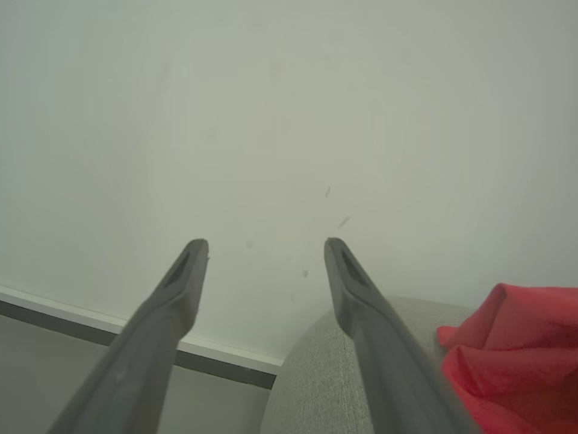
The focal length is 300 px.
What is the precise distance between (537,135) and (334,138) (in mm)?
236

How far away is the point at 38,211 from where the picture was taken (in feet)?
1.42

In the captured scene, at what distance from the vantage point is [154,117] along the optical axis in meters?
0.38

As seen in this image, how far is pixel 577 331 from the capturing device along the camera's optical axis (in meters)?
0.12

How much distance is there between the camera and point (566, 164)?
1.160ft

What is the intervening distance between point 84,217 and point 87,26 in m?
0.26

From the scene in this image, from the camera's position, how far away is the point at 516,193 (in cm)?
36.9

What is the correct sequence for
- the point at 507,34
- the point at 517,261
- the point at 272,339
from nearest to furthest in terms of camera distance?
1. the point at 507,34
2. the point at 517,261
3. the point at 272,339

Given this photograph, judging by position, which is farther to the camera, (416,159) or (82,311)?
(82,311)

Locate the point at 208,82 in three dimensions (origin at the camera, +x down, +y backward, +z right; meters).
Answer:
(-0.162, -0.362, -0.098)

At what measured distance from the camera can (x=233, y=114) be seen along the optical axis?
14.59 inches

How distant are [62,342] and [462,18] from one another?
753 mm

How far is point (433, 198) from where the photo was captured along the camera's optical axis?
0.38m

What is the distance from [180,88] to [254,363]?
42.5 cm

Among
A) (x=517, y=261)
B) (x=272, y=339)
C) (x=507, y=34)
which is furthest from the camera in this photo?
(x=272, y=339)

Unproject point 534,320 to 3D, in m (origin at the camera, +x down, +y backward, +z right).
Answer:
(0.048, -0.134, 0.116)

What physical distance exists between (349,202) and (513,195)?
201mm

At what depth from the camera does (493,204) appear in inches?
14.76

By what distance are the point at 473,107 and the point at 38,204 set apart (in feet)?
2.02

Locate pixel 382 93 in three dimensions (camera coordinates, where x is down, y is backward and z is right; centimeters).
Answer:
(-14.1, -35.1, 10.6)

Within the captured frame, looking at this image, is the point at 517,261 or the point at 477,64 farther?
the point at 517,261

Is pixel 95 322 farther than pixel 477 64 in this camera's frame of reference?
Yes

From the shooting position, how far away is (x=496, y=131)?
35.1 centimetres
